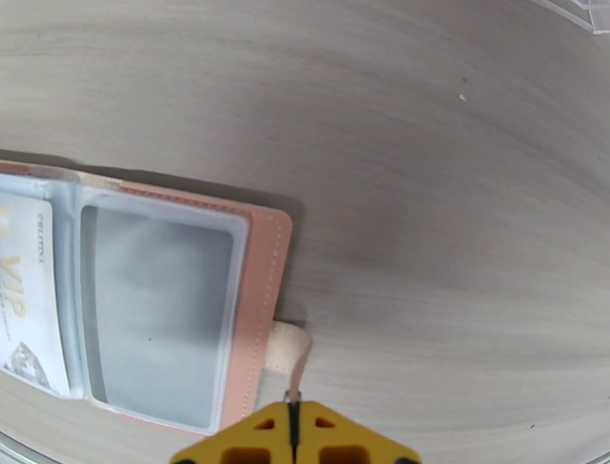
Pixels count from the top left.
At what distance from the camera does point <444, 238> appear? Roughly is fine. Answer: 5 in
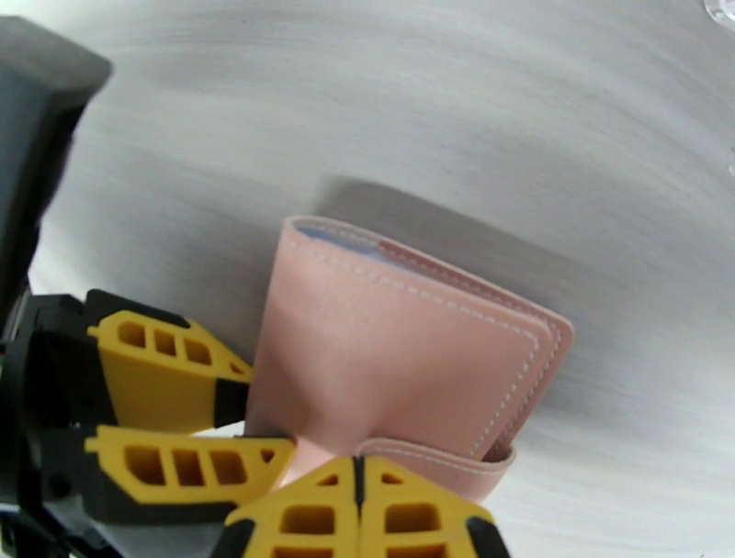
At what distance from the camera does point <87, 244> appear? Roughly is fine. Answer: 6 in
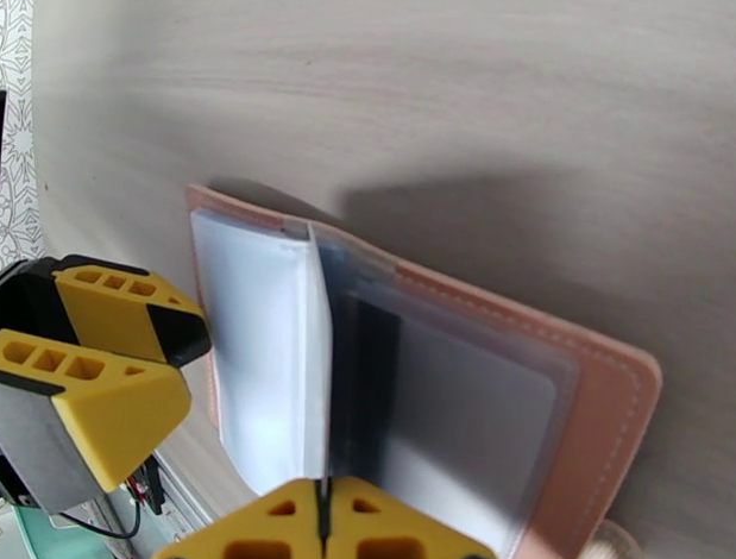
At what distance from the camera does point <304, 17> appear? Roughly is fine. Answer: 4 in
